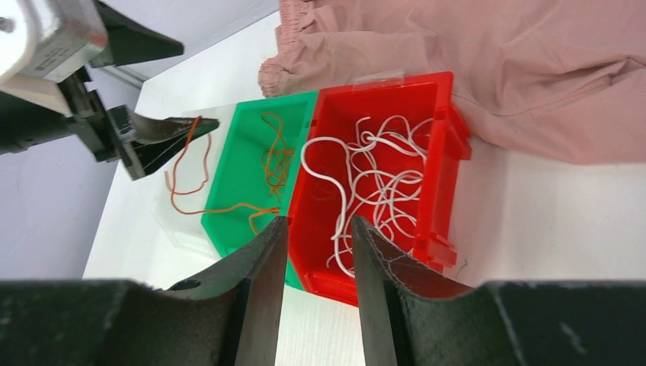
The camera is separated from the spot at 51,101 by 183 millimetres.
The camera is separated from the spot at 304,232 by 279 millimetres.
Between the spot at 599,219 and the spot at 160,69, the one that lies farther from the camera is the spot at 160,69.
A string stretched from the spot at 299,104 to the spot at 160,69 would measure 583 millimetres.
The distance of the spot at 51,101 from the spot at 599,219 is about 346 millimetres.
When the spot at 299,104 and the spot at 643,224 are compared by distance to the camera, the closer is the spot at 643,224.
